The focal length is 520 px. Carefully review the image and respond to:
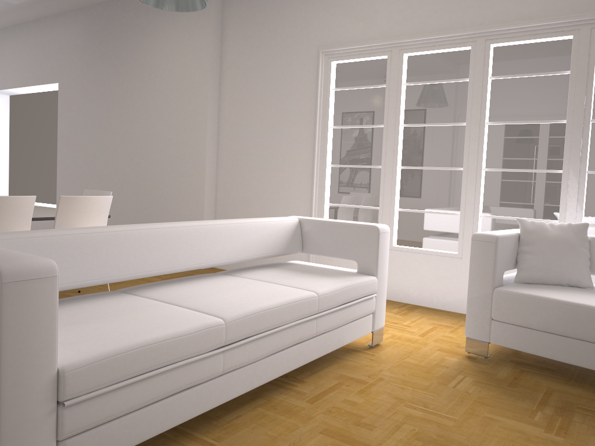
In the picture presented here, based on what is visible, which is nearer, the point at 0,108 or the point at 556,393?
the point at 556,393

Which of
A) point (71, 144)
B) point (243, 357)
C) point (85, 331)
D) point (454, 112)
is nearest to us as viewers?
point (85, 331)

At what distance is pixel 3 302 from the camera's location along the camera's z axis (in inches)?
58.0

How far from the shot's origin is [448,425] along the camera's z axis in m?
2.45

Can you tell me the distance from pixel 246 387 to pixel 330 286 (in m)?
0.85

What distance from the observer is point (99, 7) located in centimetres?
728

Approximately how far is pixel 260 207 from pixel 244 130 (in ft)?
3.01

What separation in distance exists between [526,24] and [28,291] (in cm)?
420

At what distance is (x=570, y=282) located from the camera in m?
3.42

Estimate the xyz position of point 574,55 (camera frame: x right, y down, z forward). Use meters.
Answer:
(2.20, -1.24, 4.08)

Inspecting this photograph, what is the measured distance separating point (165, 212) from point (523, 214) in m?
4.24

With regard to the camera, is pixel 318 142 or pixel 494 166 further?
pixel 318 142

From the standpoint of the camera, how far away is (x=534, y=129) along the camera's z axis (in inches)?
169

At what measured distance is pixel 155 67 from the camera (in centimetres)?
664

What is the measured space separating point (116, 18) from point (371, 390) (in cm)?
630

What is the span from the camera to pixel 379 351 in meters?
3.48

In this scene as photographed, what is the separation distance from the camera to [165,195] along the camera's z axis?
6.59 m

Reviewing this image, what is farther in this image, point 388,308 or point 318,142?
point 318,142

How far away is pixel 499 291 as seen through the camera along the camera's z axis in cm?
329

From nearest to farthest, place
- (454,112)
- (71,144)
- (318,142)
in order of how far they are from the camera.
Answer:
(454,112), (318,142), (71,144)

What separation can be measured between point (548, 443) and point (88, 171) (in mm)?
6880

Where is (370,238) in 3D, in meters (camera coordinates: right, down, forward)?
(0.49, 0.18, 3.49)

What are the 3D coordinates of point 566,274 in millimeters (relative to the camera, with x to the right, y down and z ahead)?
(1788, 413, 3420)
